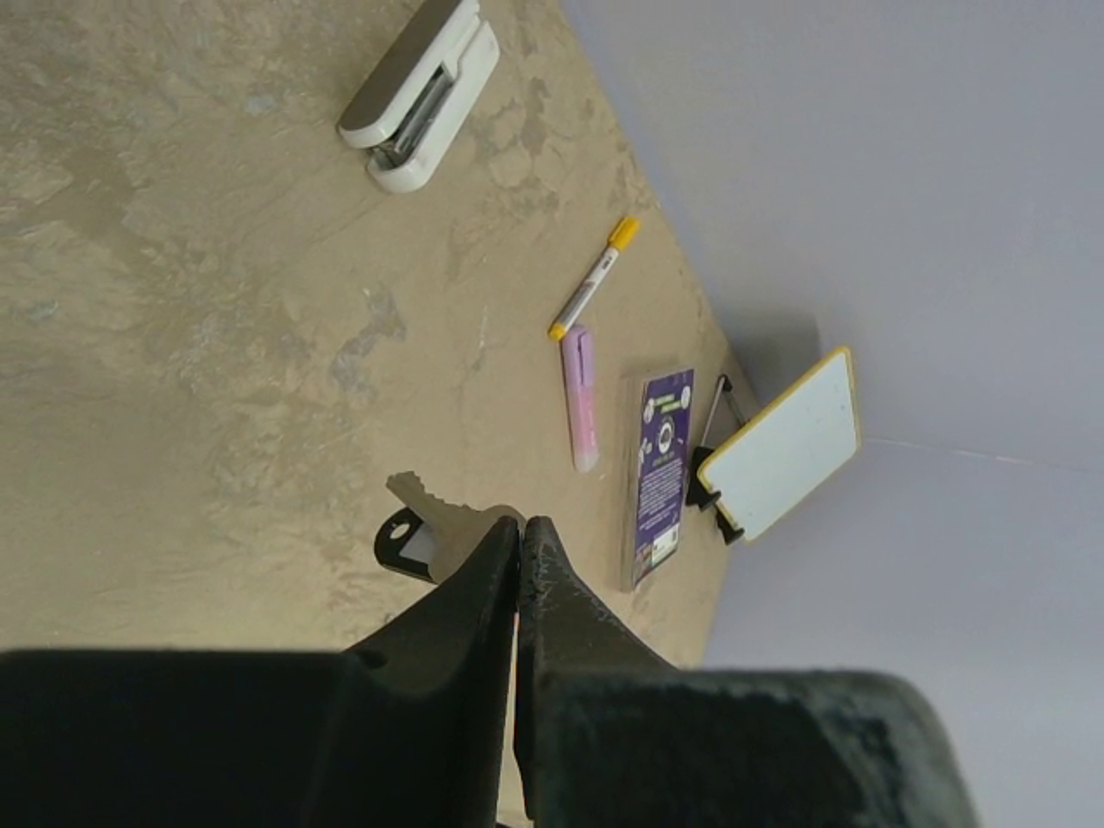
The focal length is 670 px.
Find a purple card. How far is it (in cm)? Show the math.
Position in the image: (664, 406)
Edges: (653, 568), (668, 375)
Size in pixels = √((668 − 653)² + (568 − 375)²) = 194 px
True size ≈ 19.2 cm
Depth = focal length × true size ÷ size in pixels = 670 × 19.2 ÷ 194 = 66.3 cm
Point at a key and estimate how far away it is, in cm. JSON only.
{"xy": [457, 526], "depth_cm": 15.7}
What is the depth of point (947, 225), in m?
0.528
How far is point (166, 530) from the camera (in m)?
0.267
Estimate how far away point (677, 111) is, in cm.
49.8
